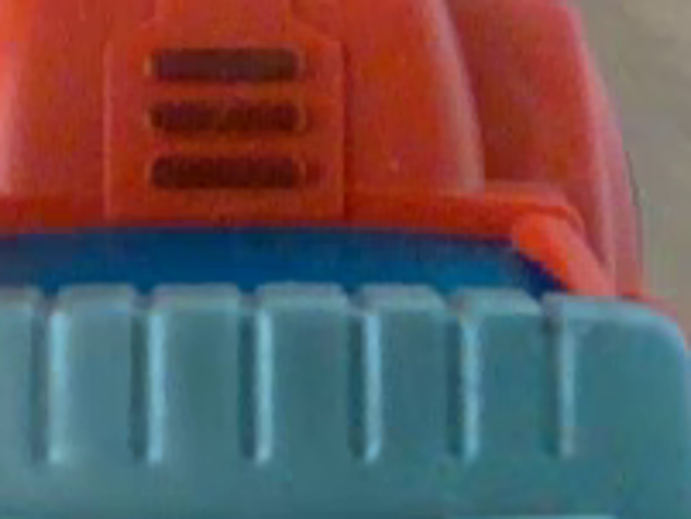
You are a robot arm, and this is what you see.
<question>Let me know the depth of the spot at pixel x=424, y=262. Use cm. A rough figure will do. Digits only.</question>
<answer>7</answer>
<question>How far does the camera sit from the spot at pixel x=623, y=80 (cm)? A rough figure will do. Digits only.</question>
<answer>32</answer>
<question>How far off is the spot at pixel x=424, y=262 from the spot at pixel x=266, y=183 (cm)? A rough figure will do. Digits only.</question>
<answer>1</answer>
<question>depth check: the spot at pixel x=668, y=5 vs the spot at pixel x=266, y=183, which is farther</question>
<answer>spot at pixel x=668, y=5</answer>
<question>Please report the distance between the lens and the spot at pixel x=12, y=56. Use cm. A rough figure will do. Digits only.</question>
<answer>6</answer>
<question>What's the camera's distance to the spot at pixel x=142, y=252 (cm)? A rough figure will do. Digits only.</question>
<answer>6</answer>
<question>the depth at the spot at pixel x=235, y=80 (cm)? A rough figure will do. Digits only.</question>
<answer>6</answer>
